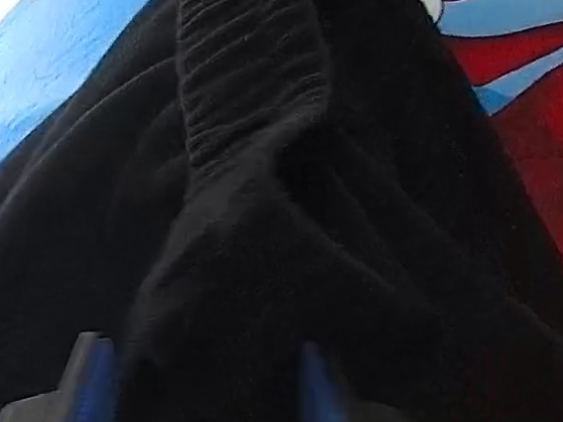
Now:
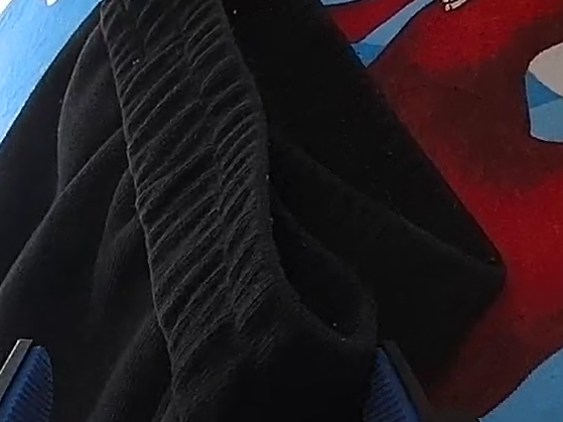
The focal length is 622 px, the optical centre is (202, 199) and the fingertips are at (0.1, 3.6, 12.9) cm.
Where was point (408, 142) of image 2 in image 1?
[529, 213]
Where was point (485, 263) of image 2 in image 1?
out of view
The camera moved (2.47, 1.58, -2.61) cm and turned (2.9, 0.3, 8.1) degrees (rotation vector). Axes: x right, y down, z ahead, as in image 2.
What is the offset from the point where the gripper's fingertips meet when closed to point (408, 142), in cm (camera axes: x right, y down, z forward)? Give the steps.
In image 1: (529, 213)
Lens distortion: too large to triangulate
Depth by eye ≈ 16.0 cm
Right of the camera ≈ 5.5 cm
Down from the camera ≈ -1.5 cm
Offset = (right, down, depth) - fingertips = (5.5, -1.5, 16.0) - (0.1, 3.6, 12.9) = (5.4, -5.1, 3.1) cm
Is that point where the fingertips would close? no
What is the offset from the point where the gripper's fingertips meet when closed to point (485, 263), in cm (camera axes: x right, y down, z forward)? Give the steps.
In image 1: out of view, so can't triangulate
Depth by eye ≈ 13.5 cm
Right of the camera ≈ 6.7 cm
Down from the camera ≈ 1.5 cm
Offset = (right, down, depth) - fingertips = (6.7, 1.5, 13.5) - (0.1, 3.6, 12.9) = (6.6, -2.1, 0.6) cm
Is that point where the fingertips would close? no
